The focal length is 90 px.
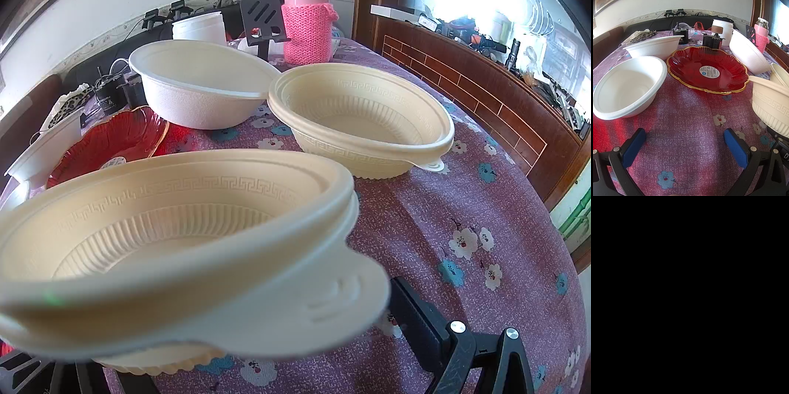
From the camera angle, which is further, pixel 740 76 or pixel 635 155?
pixel 740 76

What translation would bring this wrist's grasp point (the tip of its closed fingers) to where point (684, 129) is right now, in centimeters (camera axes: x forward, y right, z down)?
(-1.9, 0.1, -0.1)

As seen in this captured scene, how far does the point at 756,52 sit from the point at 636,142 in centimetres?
23.7

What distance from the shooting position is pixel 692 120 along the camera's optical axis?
11.7cm

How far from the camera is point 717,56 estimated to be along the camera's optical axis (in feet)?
0.678

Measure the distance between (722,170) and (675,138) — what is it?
0.069 meters

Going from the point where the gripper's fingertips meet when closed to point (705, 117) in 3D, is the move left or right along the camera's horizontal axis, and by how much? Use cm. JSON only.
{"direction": "right", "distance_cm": 2.8}

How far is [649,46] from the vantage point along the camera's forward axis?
138mm

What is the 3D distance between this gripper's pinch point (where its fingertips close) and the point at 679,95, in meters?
0.047

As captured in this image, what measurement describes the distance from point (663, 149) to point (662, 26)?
144.7 cm

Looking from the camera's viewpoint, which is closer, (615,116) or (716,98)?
(615,116)

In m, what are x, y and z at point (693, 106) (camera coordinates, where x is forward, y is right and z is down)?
(0.131, 0.004, 0.012)

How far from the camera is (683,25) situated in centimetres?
28.2

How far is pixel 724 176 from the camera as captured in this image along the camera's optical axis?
0.073 metres

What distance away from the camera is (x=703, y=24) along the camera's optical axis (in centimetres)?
98.9

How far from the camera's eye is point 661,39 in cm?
13.8

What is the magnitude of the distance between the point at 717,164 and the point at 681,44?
34.5 cm

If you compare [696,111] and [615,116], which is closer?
[615,116]

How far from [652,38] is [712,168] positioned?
20.74 inches

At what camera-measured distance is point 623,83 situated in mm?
145

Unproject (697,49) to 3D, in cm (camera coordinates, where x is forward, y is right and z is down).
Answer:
(20.3, 1.8, -11.7)

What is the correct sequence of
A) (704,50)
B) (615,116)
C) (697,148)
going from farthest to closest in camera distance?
(704,50)
(697,148)
(615,116)

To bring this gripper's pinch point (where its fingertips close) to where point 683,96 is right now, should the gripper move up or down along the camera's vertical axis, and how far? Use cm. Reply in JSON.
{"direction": "up", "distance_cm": 4.3}

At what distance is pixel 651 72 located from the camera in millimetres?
143

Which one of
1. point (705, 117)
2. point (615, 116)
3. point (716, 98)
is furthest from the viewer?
point (716, 98)

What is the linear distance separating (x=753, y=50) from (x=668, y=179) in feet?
0.803

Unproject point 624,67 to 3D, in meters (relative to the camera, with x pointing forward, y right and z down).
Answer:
(0.135, -0.124, -0.060)
